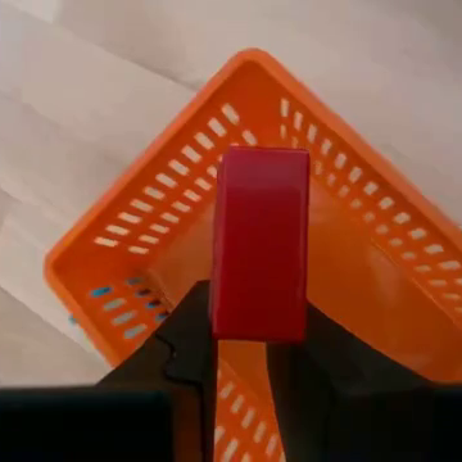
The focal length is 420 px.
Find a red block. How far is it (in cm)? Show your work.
Pixel: (259, 244)
Edges: (258, 340), (264, 148)
Span in pixels = √((264 − 258)² + (340 − 148)²) = 192 px
Actual span ≈ 3.2 cm
Distance from the camera = focal length × actual span ÷ span in pixels = 420 × 3.2 ÷ 192 = 7.0 cm
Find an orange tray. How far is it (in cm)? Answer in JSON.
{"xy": [399, 268], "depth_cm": 17.1}
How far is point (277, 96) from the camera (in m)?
0.14
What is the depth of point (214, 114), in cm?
14.6
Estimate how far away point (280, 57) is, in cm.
18.8
